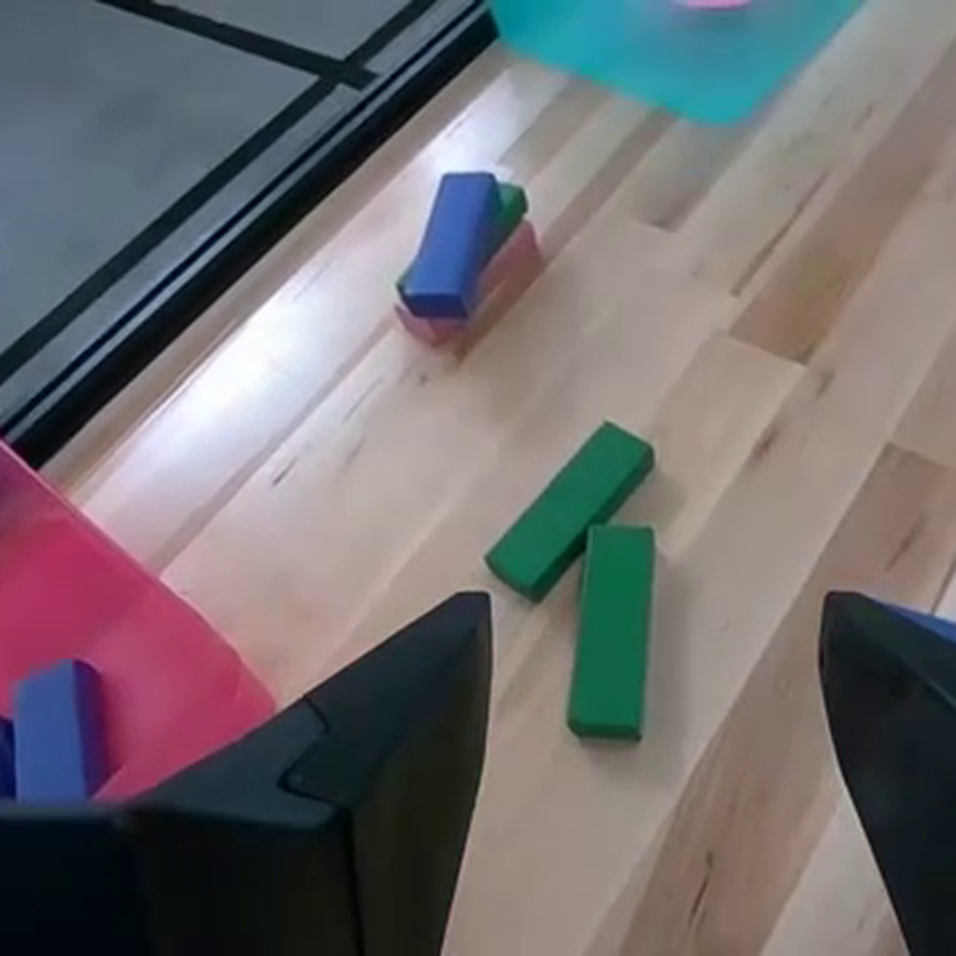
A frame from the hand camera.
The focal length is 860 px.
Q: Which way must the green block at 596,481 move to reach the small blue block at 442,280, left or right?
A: left
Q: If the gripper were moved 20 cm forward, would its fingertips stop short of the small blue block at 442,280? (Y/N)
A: Y
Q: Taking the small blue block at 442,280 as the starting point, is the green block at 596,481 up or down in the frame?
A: down
